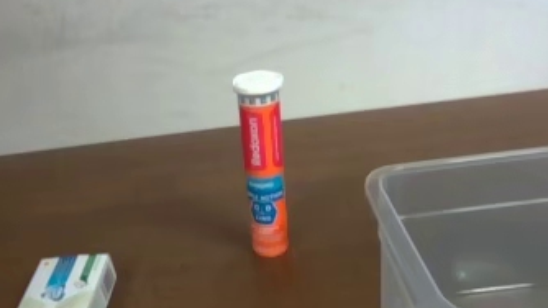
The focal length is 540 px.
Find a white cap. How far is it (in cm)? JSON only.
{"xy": [256, 82], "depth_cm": 34.1}
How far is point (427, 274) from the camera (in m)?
0.230
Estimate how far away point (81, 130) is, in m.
0.616
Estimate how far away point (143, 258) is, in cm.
42.4
